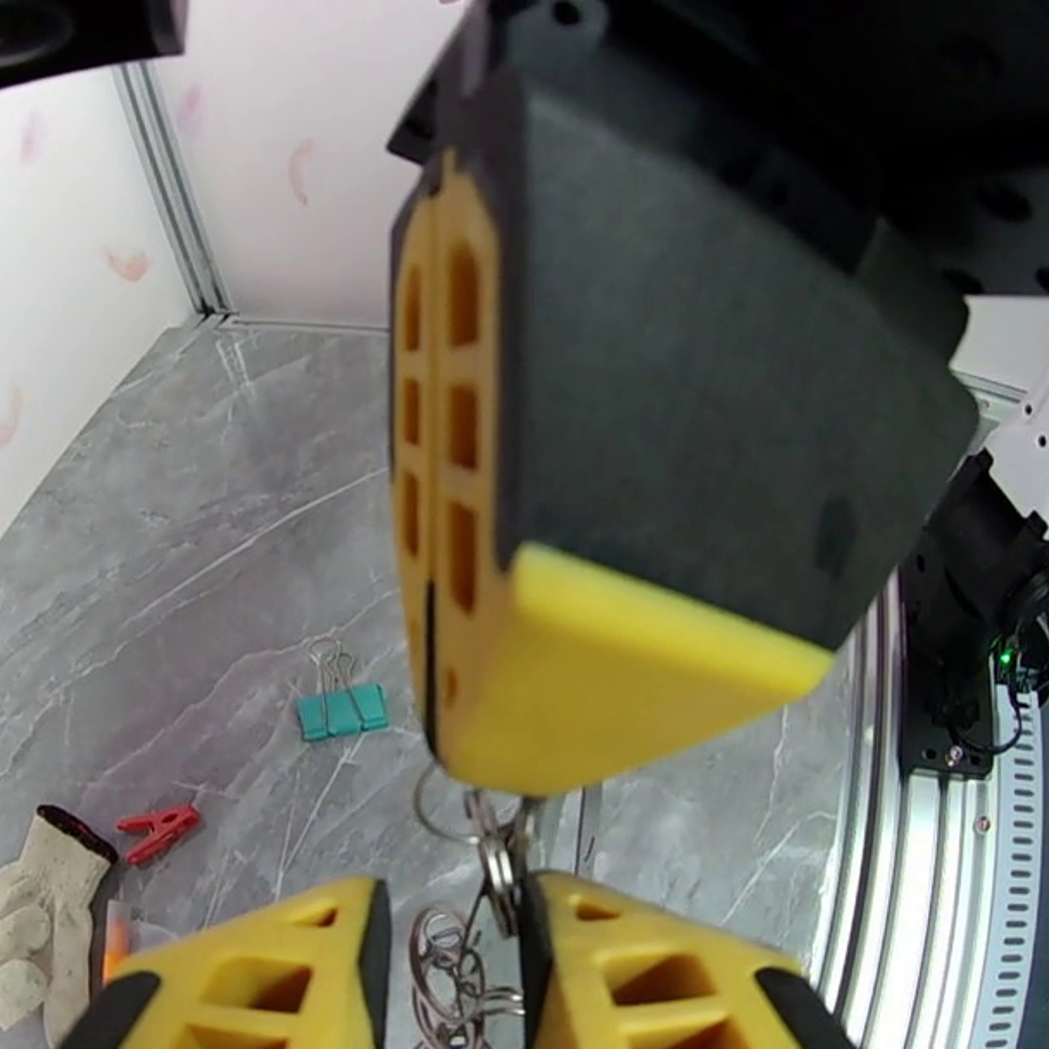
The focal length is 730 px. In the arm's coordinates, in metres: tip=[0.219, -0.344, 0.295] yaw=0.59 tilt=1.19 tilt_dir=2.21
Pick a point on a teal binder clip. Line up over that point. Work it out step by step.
Teal binder clip: pixel (344, 708)
Going straight down, the gripper lands at: (534, 1004)
Offset right in the picture: about -0.106 m
Offset up in the picture: about 0.178 m
Picture right, in the arm's axes = (cos(yaw), sin(yaw)) = (cos(0.59), sin(0.59)) = (0.831, 0.556)
Picture up, in the arm's axes = (-sin(yaw), cos(yaw)) = (-0.556, 0.831)
Move = offset right * picture right + offset up * picture up = -0.106 * (0.831, 0.556) + 0.178 * (-0.556, 0.831) = (-0.187, 0.089) m
Target = tip + move = (0.219, -0.344) + (-0.187, 0.089) = (0.032, -0.255) m
Length of the move = sqrt((-0.187)^2 + 0.089^2) = 0.207 m
Lined up already (within 0.02 m)? 0.207 >= 0.02, so no
